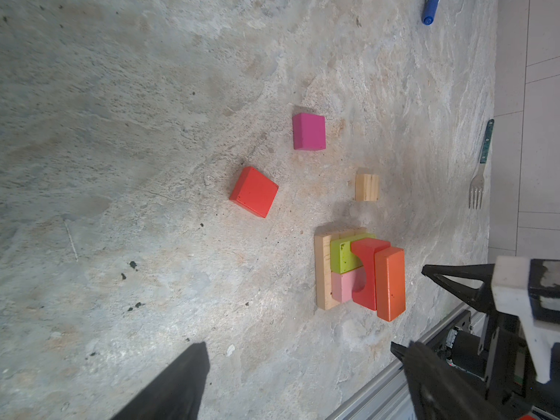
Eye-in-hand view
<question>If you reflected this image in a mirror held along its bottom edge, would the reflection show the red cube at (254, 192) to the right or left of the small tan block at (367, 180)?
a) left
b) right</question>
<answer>a</answer>
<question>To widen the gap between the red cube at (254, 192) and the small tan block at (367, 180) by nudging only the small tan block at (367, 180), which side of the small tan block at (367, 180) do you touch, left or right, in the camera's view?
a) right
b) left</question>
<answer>b</answer>
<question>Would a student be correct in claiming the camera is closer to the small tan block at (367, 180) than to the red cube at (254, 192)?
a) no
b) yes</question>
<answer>a</answer>
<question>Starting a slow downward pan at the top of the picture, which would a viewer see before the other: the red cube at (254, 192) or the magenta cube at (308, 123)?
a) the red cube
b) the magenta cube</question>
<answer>b</answer>
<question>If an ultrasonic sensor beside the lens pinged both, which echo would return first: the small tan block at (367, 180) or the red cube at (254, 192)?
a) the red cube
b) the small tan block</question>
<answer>a</answer>
